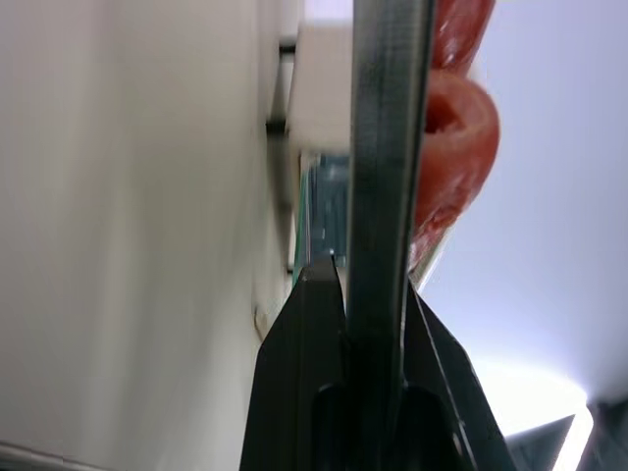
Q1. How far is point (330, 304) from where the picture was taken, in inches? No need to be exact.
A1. 3

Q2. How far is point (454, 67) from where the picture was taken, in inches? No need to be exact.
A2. 3

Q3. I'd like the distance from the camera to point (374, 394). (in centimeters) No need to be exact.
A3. 6

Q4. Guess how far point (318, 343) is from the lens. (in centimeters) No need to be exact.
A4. 6

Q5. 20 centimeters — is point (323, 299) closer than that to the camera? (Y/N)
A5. Y.

